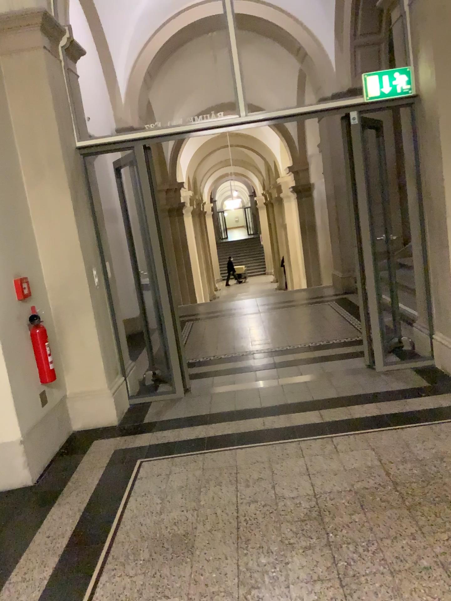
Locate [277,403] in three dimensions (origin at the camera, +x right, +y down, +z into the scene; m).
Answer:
(0.40, 0.84, 3.80)

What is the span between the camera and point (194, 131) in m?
3.93

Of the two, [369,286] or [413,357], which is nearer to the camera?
[369,286]

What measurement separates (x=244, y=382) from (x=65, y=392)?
151 cm

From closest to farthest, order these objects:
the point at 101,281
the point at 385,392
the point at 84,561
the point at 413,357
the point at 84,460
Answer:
the point at 84,561, the point at 84,460, the point at 385,392, the point at 101,281, the point at 413,357

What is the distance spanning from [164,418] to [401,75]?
10.4 ft

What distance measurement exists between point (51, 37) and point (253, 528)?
3.43 meters

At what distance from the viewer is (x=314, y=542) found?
216 centimetres

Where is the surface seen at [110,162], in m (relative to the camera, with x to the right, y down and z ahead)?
(-1.00, -1.15, 4.36)

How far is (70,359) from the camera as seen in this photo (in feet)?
12.6

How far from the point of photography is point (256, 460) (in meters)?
2.98

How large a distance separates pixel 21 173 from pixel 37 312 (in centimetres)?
98

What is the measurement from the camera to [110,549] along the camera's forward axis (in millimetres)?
2318

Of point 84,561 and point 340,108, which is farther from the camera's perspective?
point 340,108

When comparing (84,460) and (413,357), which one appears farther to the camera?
(413,357)

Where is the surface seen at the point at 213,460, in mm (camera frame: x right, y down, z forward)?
(-65, 1018, 3053)

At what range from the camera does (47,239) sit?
12.1 feet

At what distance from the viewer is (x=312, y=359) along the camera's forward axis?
188 inches

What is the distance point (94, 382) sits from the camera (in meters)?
3.87

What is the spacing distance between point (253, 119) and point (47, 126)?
1546 mm

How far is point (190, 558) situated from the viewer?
7.12 ft

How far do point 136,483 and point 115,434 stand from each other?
83 cm

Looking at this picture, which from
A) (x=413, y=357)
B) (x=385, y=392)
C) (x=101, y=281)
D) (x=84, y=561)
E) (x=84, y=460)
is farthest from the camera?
(x=413, y=357)
